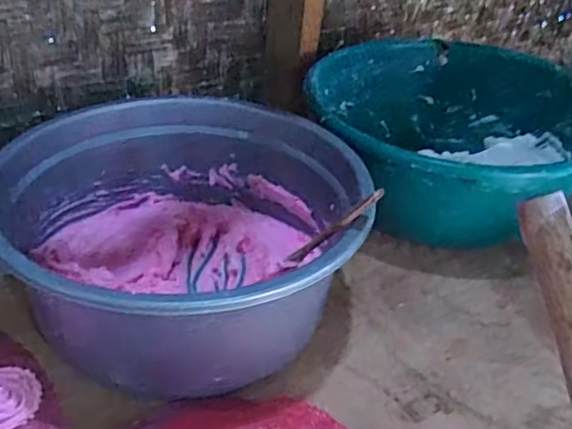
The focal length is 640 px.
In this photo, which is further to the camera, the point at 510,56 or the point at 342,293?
the point at 510,56

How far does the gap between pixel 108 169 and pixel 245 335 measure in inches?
14.28

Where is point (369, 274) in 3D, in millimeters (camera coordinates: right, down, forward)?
(112, 80, 861)

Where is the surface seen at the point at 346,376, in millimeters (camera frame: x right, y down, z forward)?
(66, 178, 707)

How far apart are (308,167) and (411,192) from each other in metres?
0.134

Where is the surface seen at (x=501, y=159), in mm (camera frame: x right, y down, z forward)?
(324, -82, 978)

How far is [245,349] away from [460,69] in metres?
0.705

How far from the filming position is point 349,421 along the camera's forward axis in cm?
65.9

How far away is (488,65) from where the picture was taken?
43.33 inches

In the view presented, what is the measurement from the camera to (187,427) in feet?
2.049

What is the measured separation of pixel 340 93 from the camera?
3.643 feet

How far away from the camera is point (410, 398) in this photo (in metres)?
0.687

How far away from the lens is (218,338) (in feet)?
2.017

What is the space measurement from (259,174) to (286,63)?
28.2cm

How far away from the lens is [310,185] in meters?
0.823

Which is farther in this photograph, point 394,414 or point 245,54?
point 245,54

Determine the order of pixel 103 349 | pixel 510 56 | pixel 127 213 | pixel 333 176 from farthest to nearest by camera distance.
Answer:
pixel 510 56
pixel 127 213
pixel 333 176
pixel 103 349

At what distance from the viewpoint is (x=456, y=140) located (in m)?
1.136

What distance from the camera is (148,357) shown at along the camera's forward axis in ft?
2.063

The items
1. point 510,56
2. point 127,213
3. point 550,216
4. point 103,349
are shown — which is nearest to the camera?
point 550,216

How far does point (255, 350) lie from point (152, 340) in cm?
10.5

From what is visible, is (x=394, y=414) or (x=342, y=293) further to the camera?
(x=342, y=293)

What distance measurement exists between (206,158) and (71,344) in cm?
34.3
